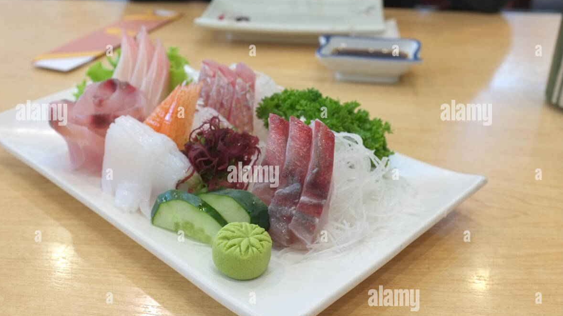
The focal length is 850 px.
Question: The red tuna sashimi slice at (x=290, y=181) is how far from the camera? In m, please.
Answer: approx. 0.476 meters

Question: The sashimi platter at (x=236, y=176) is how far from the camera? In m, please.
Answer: approx. 0.506 meters

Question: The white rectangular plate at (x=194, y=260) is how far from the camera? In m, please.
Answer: approx. 0.457 meters

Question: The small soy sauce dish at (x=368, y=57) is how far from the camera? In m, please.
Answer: approx. 0.711 meters

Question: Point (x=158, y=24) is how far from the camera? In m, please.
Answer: approx. 0.866 meters

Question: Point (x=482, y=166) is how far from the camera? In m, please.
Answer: approx. 0.583 meters

